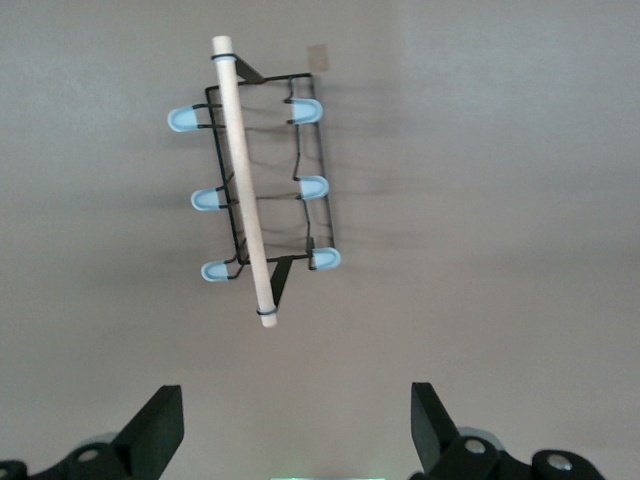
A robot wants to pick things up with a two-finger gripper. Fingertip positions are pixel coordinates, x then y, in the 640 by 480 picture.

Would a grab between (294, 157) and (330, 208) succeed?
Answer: Yes

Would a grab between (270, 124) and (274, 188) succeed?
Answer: No

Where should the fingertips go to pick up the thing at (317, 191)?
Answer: [[312, 162], [316, 204]]

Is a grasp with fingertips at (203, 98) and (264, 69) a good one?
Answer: No

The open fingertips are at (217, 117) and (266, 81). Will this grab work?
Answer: No

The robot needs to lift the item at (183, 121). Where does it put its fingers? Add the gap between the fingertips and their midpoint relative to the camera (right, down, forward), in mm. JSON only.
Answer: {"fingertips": [[192, 95], [201, 141]], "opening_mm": 41, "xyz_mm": [-118, -117, 361]}

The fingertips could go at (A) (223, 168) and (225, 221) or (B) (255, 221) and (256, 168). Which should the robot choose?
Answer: A

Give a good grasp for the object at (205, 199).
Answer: [[214, 175], [218, 214]]

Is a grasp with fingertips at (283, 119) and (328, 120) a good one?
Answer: Yes

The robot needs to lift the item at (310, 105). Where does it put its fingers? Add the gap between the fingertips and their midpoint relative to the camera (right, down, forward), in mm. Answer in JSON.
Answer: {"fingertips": [[305, 89], [306, 134]], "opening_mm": 40, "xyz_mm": [-16, -124, 364]}

